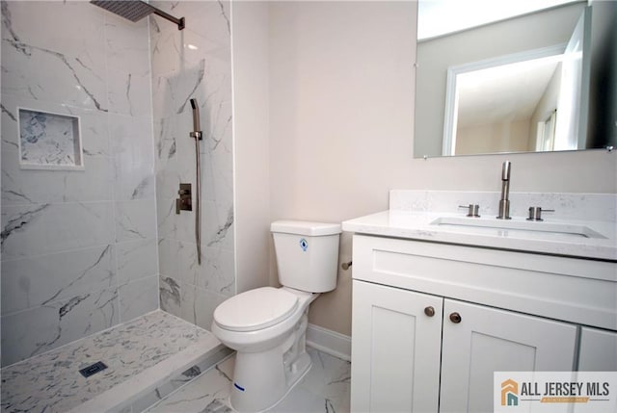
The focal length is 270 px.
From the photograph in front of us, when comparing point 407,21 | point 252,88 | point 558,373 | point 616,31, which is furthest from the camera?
point 252,88

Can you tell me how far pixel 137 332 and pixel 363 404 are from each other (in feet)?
4.94

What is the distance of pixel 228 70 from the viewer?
154 centimetres

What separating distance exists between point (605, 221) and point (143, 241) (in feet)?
8.16

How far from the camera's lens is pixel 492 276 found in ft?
2.55

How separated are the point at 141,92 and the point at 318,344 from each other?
6.88 ft

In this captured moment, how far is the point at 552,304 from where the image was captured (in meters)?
0.71

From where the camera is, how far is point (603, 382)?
667 millimetres

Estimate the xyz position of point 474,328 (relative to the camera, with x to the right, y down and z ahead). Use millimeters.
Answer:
(500, 368, 806)

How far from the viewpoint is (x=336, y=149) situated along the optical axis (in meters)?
1.58

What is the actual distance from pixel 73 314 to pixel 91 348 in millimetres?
231

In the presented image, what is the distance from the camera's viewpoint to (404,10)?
4.38ft

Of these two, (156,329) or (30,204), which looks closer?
(30,204)

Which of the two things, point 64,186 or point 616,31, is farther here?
point 64,186

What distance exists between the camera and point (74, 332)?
1.62m

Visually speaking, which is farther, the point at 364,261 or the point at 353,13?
the point at 353,13

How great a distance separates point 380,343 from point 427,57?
1.30 meters

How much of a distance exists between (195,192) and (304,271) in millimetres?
892

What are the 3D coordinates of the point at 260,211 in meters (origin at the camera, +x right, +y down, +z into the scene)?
(-0.32, 0.03, 1.79)

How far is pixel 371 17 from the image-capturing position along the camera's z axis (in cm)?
142

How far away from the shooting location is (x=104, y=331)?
173cm

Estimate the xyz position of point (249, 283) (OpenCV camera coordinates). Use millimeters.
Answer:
(-377, 491, 1707)

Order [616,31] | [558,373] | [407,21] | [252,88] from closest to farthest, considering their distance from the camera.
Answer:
[558,373] < [616,31] < [407,21] < [252,88]
